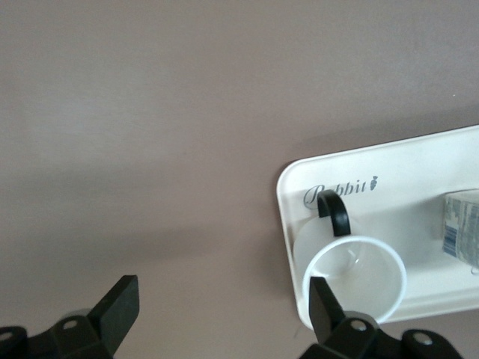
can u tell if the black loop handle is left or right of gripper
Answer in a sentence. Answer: With respect to the fingers, the black loop handle is located on the right.
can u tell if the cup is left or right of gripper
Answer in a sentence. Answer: With respect to the fingers, the cup is located on the right.
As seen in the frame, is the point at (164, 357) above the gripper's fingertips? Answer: No.
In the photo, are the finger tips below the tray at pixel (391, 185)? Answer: Yes.
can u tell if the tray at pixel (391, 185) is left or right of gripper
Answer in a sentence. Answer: With respect to the fingers, the tray is located on the right.
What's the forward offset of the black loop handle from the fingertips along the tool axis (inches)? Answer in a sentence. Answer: In the gripper's forward direction, the gap from the tips to the black loop handle measures 4.5 inches.
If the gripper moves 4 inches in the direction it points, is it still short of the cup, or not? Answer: Yes.
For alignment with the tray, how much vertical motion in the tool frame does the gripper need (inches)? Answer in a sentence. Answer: For the arm to point straight at the tray, its up/down shift in the gripper's own frame is 1.8 inches up.
